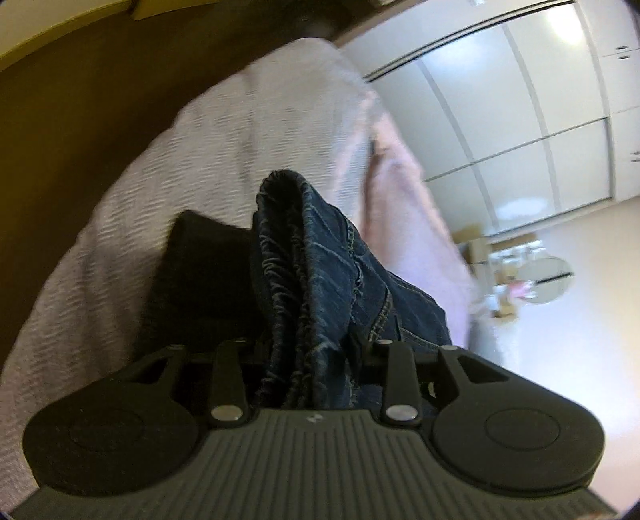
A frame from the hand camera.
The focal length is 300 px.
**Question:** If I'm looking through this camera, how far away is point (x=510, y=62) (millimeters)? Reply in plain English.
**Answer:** Point (x=510, y=62) lies at roughly 1175mm from the camera.

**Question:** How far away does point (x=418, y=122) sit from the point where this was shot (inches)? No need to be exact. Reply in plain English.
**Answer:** The estimated depth of point (x=418, y=122) from the camera is 69in.

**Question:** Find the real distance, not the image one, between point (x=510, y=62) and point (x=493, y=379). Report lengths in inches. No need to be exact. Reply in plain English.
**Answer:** Measured in 3D, the distance from point (x=510, y=62) to point (x=493, y=379) is 77in.

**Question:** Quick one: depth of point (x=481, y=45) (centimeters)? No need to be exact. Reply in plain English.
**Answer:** The distance between the lens and point (x=481, y=45) is 118cm.

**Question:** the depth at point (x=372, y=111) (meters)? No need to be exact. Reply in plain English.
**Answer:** From the viewpoint of this photo, point (x=372, y=111) is 0.86m away.

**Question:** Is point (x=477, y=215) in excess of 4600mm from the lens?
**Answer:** no

